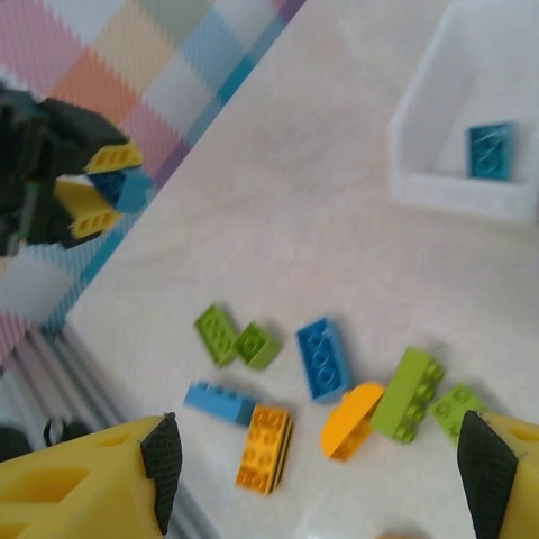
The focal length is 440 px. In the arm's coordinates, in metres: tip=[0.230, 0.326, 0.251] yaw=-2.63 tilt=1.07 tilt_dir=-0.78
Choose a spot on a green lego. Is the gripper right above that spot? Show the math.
Green lego: pixel (255, 345)
Going straight down, the gripper lands at: (489, 503)
Gap right in the image ~ -0.170 m
Gap up in the image ~ 0.130 m
Image right, in the arm's axes = (cos(yaw), sin(yaw)) = (cos(-2.63), sin(-2.63)) = (-0.872, -0.490)
Image up, in the arm's axes = (-sin(yaw), cos(yaw)) = (0.490, -0.872)
Move = gap right * image right + gap up * image up = -0.170 * (-0.872, -0.490) + 0.130 * (0.490, -0.872) = (0.212, -0.030) m
Goal = tip + move = (0.230, 0.326) + (0.212, -0.030) = (0.442, 0.296) m
Length of the move = sqrt(0.212**2 + (-0.030)**2) = 0.214 m
Lined up (within 0.02 m)? 0.214 >= 0.02, so no
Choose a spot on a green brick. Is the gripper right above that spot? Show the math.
Green brick: pixel (216, 328)
Going straight down, the gripper lands at: (489, 503)
Gap right in the image ~ -0.228 m
Gap up in the image ~ 0.162 m
Image right, in the arm's axes = (cos(yaw), sin(yaw)) = (cos(-2.63), sin(-2.63)) = (-0.872, -0.490)
Image up, in the arm's axes = (-sin(yaw), cos(yaw)) = (0.490, -0.872)
Move = gap right * image right + gap up * image up = -0.228 * (-0.872, -0.490) + 0.162 * (0.490, -0.872) = (0.278, -0.030) m
Goal = tip + move = (0.230, 0.326) + (0.278, -0.030) = (0.508, 0.296) m
Length of the move = sqrt(0.278**2 + (-0.030)**2) = 0.280 m
Lined up (within 0.02 m)? 0.280 >= 0.02, so no
